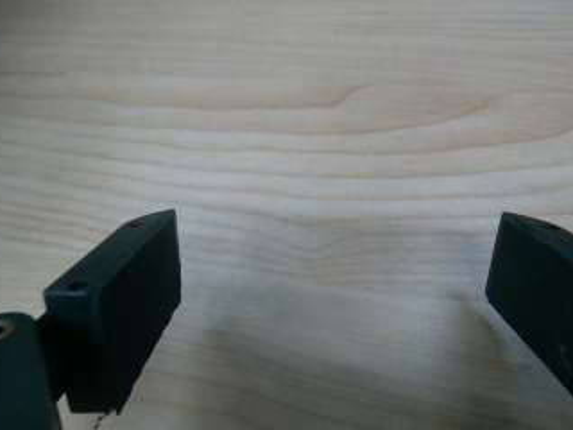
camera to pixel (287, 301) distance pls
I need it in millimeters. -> The distance from the camera to pixel (287, 301) is 112 millimeters.
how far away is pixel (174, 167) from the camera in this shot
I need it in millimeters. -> From the viewpoint of this photo, pixel (174, 167) is 143 millimeters away.
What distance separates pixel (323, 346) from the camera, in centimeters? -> The range from the camera to pixel (323, 346) is 10.4 centimeters.
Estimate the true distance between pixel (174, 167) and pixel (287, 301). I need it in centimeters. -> The vector from pixel (174, 167) to pixel (287, 301) has a length of 6.7 centimeters.
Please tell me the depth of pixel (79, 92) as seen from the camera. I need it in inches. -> From the viewpoint of this photo, pixel (79, 92) is 6.8 inches away.
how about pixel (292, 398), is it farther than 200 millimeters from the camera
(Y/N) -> N.
